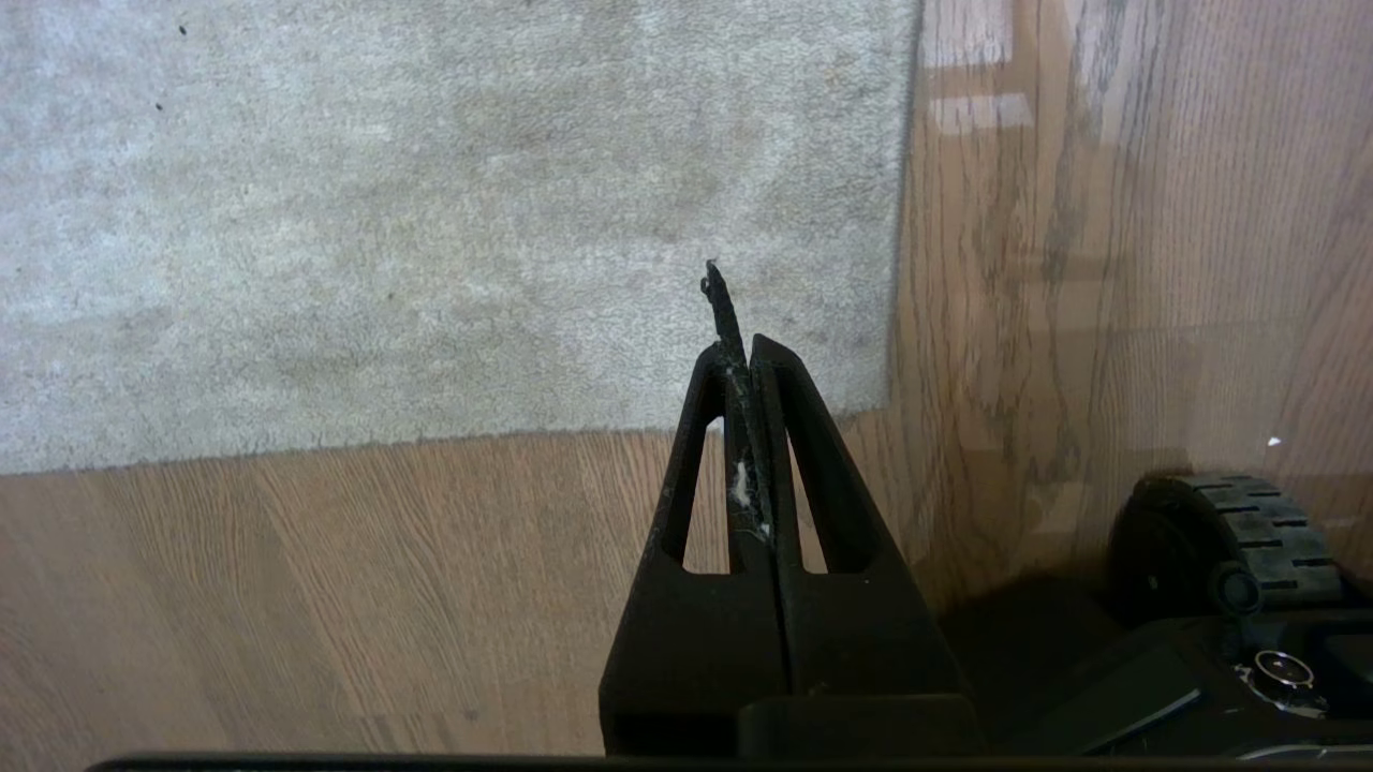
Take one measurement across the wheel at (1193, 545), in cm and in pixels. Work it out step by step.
Physical size ~ 13.5 cm
Edge pixels: (1109, 554), (1318, 532)
Apparent size = sqrt((1318 - 1109)**2 + (554 - 532)**2) = 210 px
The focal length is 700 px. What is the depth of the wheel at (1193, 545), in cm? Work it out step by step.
Depth = focal length * physical size / apparent size = 700 * 13.5 / 210 = 45.0 cm
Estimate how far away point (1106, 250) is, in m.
0.452
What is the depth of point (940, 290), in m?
0.466
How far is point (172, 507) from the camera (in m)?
0.548
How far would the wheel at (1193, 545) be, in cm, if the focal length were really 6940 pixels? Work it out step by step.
Depth = focal length * physical size / apparent size = 6940 * 13.5 / 210 = 446.1 cm
